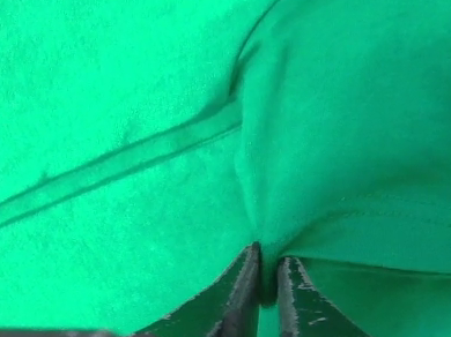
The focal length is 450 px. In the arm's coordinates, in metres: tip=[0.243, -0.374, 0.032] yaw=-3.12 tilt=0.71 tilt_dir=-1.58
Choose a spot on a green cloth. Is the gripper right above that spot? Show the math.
Green cloth: at (413, 109)
Where the gripper would land: (269, 258)
Error right in the picture: about 0.046 m
Error up in the picture: about 0.049 m
Picture right, in the arm's axes = (cos(yaw), sin(yaw)) = (cos(-3.12), sin(-3.12)) = (-1.000, -0.022)
Picture up, in the arm's axes = (-sin(yaw), cos(yaw)) = (0.022, -1.000)
Move = error right * picture right + error up * picture up = 0.046 * (-1.000, -0.022) + 0.049 * (0.022, -1.000) = (-0.045, -0.050) m
Goal = tip + move = (0.243, -0.374) + (-0.045, -0.050) = (0.198, -0.424) m
Distance to move = sqrt((-0.045)^2 + (-0.050)^2) = 0.067 m
Lined up (within 0.02 m)? 0.067 >= 0.02, so no
